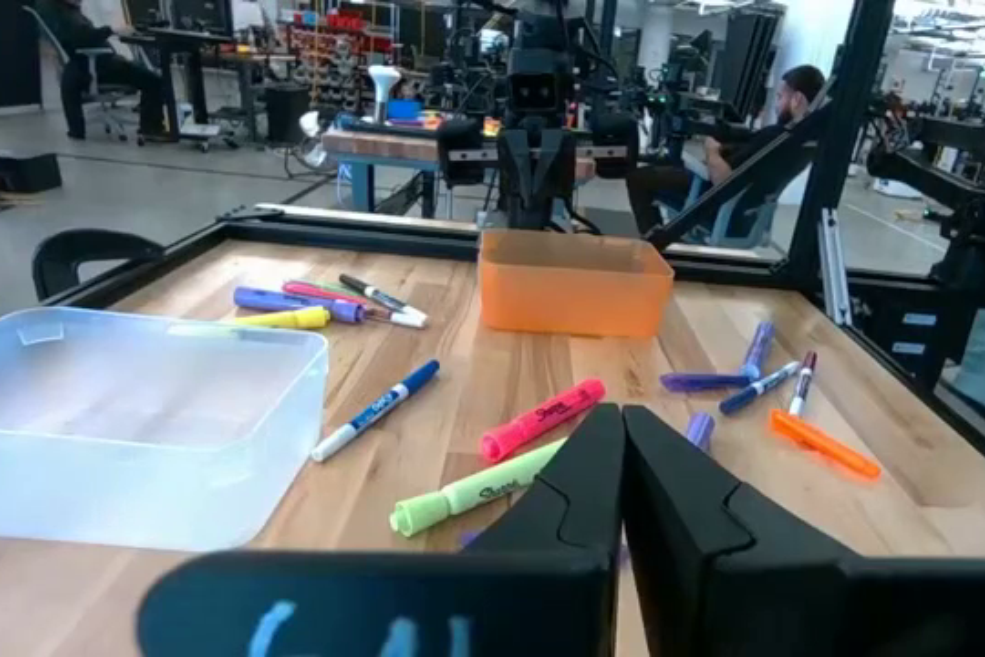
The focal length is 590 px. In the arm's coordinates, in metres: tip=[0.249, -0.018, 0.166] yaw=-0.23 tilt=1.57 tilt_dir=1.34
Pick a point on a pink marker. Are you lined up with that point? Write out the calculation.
Pink marker: pixel (508, 437)
Going straight down, the gripper lands: below the image
Error right in the image ~ -0.039 m
Error up in the image ~ 0.237 m
Image right, in the arm's axes = (cos(yaw), sin(yaw)) = (cos(-0.23), sin(-0.23)) = (0.974, -0.228)
Image up, in the arm's axes = (-sin(yaw), cos(yaw)) = (0.228, 0.974)
Move = error right * image right + error up * image up = -0.039 * (0.974, -0.228) + 0.237 * (0.228, 0.974) = (0.016, 0.240) m
Target = tip + move = (0.249, -0.018) + (0.016, 0.240) = (0.265, 0.222) m
Length of the move = sqrt(0.016**2 + 0.240**2) = 0.241 m
Lined up (within 0.02 m)? 0.241 >= 0.02, so no
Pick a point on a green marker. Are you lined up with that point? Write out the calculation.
Green marker: pixel (418, 511)
Going straight down, the gripper lands: below the image
Error right in the image ~ -0.079 m
Error up in the image ~ 0.164 m
Image right, in the arm's axes = (cos(yaw), sin(yaw)) = (cos(-0.23), sin(-0.23)) = (0.974, -0.228)
Image up, in the arm's axes = (-sin(yaw), cos(yaw)) = (0.228, 0.974)
Move = error right * image right + error up * image up = -0.079 * (0.974, -0.228) + 0.164 * (0.228, 0.974) = (-0.040, 0.178) m
Target = tip + move = (0.249, -0.018) + (-0.040, 0.178) = (0.209, 0.160) m
Length of the move = sqrt((-0.040)**2 + 0.178**2) = 0.182 m
Lined up (within 0.02 m)? 0.182 >= 0.02, so no
